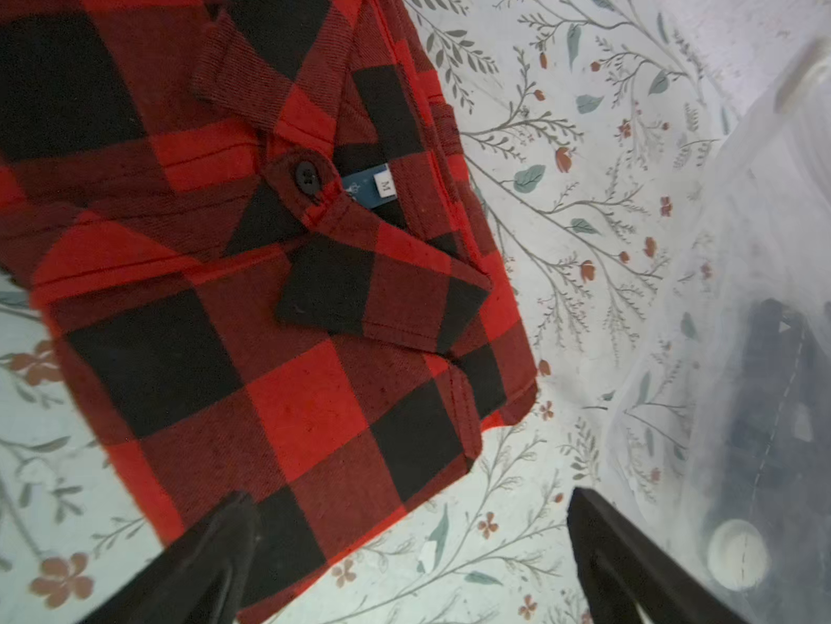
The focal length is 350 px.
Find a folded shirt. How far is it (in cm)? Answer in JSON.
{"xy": [246, 301], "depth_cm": 13.8}
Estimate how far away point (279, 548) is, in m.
0.133
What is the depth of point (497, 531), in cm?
20.3
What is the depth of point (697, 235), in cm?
28.7
